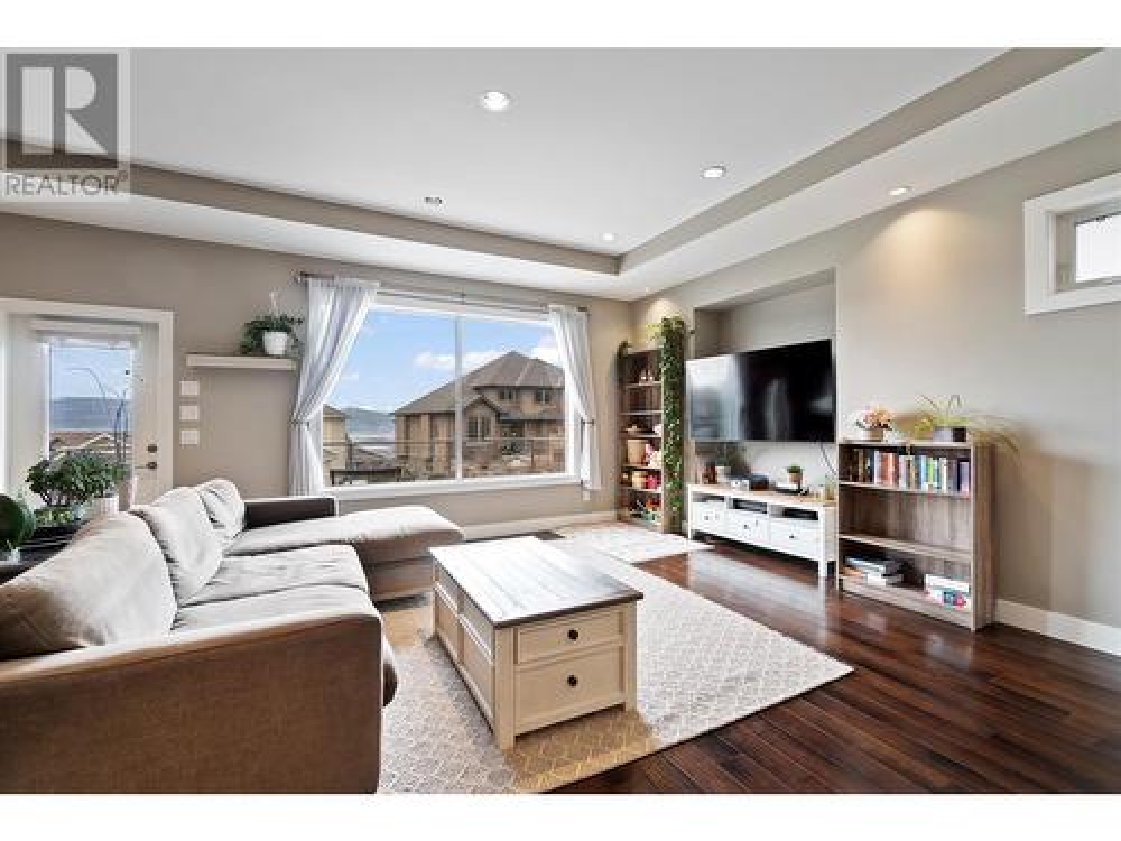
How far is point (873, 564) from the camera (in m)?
3.092
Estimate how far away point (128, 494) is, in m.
3.215
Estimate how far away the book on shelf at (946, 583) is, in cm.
275.6
